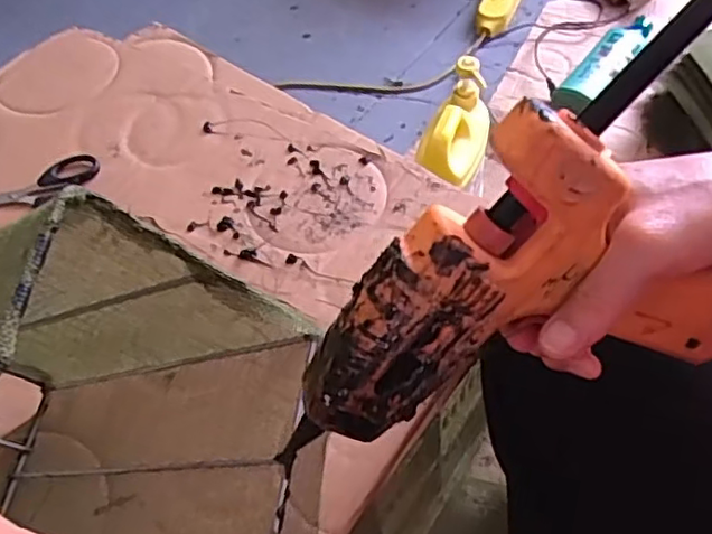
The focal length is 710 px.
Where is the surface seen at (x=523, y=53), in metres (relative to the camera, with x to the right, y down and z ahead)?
(0.295, -0.376, 1.238)

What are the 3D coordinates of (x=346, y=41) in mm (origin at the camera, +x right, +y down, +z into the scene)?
(-16, -400, 1272)

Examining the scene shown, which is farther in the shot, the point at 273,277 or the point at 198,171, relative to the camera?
the point at 198,171

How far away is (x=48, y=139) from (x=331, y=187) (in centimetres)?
27.2

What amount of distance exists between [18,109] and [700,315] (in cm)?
64.1

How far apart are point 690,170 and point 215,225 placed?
408mm

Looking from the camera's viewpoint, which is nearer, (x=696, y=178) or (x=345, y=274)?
(x=696, y=178)

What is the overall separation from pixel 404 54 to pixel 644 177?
1028 millimetres

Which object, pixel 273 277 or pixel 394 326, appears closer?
pixel 394 326

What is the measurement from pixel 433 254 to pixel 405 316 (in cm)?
2.7

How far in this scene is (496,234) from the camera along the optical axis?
26.5cm

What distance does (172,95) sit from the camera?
69.5 centimetres

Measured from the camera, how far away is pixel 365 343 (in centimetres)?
27.6

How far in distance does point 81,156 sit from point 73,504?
0.315 metres

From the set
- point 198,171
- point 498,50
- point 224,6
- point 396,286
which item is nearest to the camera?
point 396,286

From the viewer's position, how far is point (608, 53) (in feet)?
3.658

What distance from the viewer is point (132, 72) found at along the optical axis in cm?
72.0

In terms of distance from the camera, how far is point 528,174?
0.242 meters

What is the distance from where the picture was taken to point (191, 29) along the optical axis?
1350 millimetres

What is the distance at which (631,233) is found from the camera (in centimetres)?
26.0

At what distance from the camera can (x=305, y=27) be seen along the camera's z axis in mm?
1322

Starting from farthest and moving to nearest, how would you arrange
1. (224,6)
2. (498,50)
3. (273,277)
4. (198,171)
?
(224,6) > (498,50) > (198,171) > (273,277)

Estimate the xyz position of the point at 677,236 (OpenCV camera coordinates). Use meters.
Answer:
(0.120, -0.011, 0.257)
